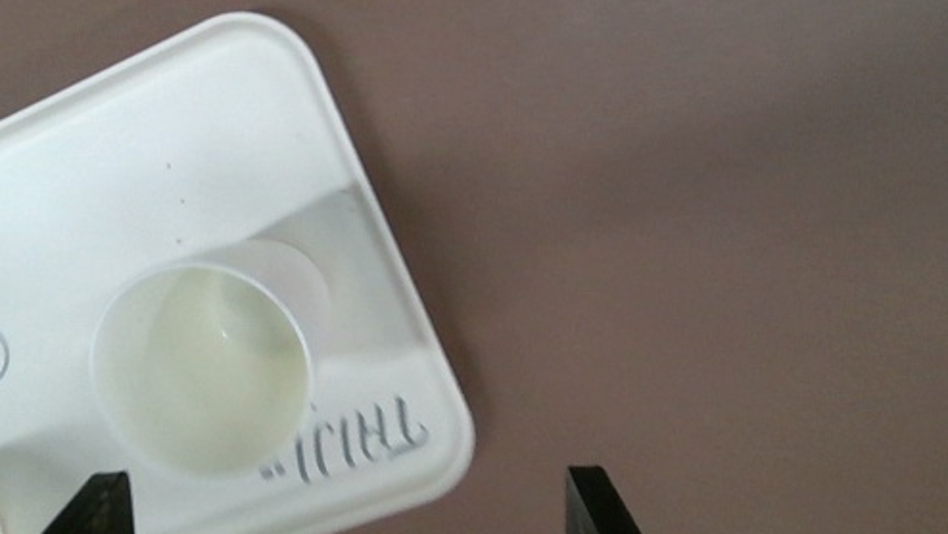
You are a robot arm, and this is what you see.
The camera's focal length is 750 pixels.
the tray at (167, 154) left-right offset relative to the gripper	left: 3in
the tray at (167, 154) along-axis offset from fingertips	6in
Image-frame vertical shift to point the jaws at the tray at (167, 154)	up
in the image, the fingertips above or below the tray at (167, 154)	below
